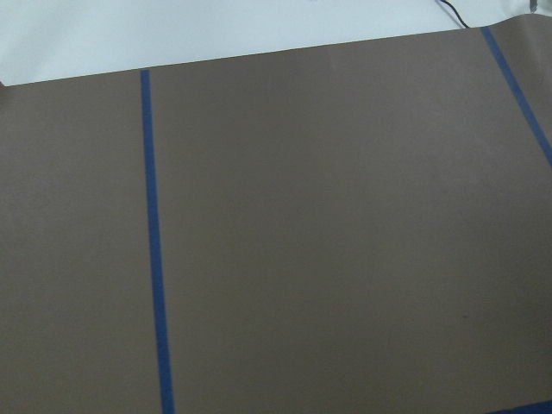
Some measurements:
* **pixel (131, 366) camera depth:** 33.0 cm
* **pixel (517, 55)/pixel (449, 355) farther from lens:** pixel (517, 55)
* **pixel (492, 293) camera distance:** 35.2 cm
* **pixel (383, 216) depth (from camera):** 38.1 cm
* **depth to pixel (210, 203):** 38.6 cm
* **real distance pixel (517, 55) to pixel (322, 252):** 33.0 cm
